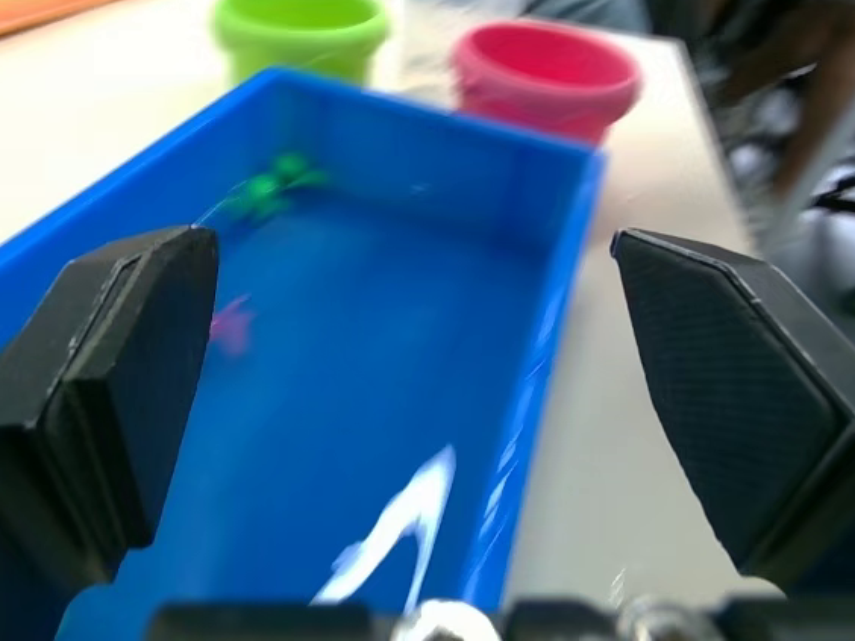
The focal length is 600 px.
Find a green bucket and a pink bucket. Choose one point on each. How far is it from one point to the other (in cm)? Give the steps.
Green bucket: pixel (266, 8), depth ≈ 41.7 cm
Pink bucket: pixel (591, 73), depth ≈ 39.8 cm
Offset across the image ≈ 22.7 cm
Depth offset = 41.7 − 39.8 = 1.9 cm
Straight-line distance = √(offset across the image² + depth offset²) = √(22.7² + 1.9²) = 22.8 cm
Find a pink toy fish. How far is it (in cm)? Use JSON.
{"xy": [231, 322], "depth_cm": 27.8}
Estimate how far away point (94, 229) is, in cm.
23.4
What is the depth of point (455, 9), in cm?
43.4
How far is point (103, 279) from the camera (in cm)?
6.9
